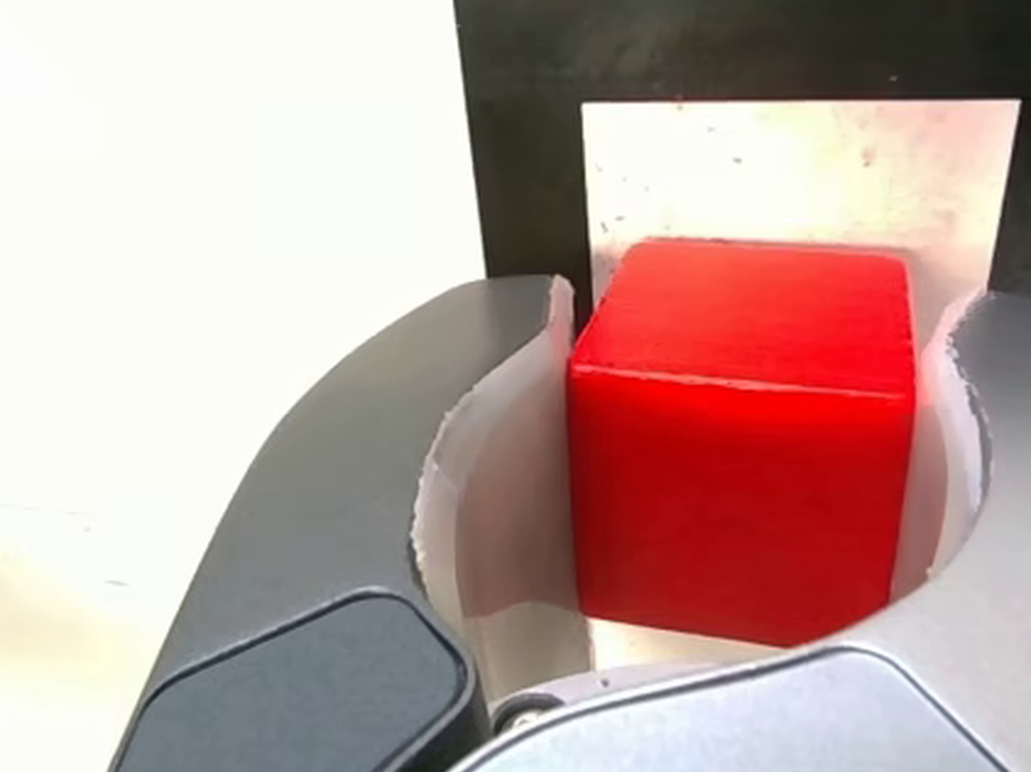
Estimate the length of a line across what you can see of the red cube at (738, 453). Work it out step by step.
Actual size ≈ 5.7 cm
Edges: (731, 636), (748, 244)
Size in pixels = √((748 - 731)² + (636 - 244)²) = 392 px
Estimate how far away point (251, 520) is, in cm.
8.6
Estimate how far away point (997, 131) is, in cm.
13.3
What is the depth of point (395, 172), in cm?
15.5
